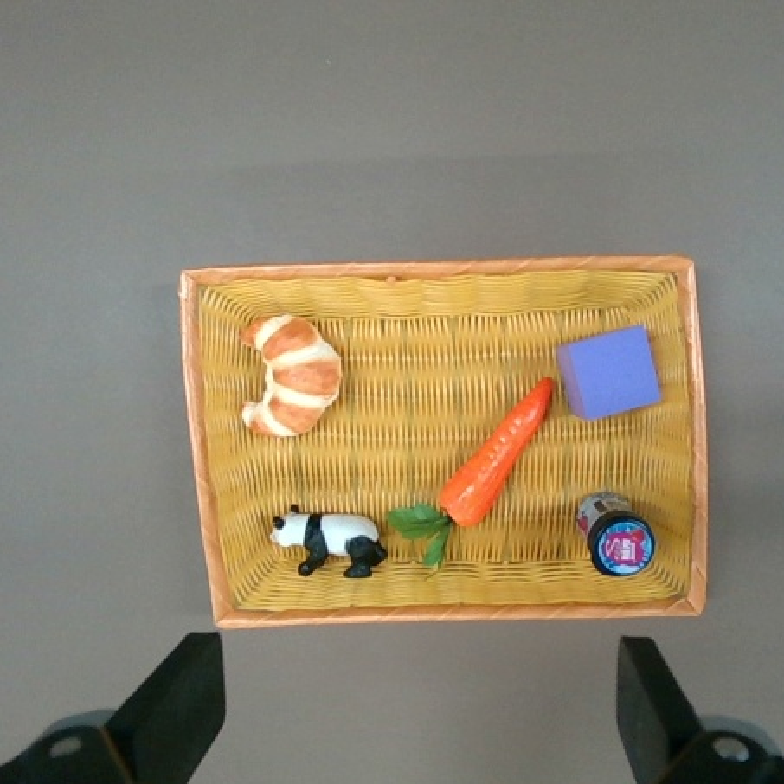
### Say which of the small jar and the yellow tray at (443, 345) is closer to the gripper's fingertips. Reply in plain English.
The nearer one: the small jar.

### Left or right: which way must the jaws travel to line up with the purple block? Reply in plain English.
Looks like right.

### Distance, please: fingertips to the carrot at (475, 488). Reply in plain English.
It measures 38.2cm.

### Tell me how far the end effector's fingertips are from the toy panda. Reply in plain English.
40.0cm, roughly.

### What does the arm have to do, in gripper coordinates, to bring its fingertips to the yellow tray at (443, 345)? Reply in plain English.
It's 0.6cm left, 9.2cm up and 41.8cm forward.

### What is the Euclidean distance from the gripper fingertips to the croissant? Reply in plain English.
Around 39.3cm, I'd say.

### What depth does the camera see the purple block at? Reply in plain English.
That's 51.2cm.

